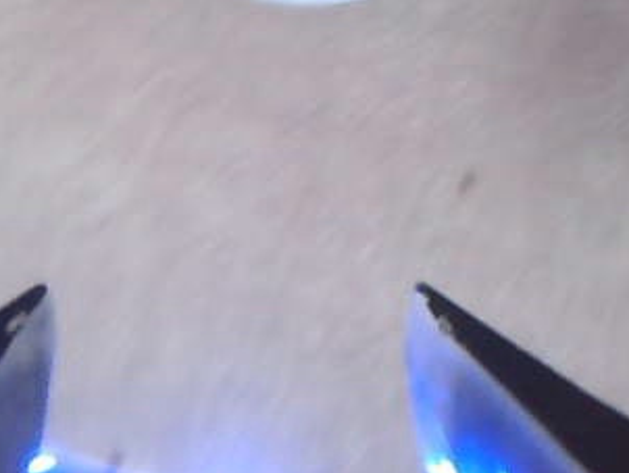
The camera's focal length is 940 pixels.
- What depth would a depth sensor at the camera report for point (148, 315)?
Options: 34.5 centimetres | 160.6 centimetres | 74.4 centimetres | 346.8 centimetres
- 34.5 centimetres
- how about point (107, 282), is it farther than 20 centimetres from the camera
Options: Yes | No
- Yes
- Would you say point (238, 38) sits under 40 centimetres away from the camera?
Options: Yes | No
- Yes
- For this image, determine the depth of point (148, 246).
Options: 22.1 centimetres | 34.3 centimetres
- 34.3 centimetres
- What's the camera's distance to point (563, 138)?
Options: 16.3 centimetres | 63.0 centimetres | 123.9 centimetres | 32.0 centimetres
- 32.0 centimetres
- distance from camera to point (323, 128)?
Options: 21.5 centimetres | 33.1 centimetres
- 33.1 centimetres
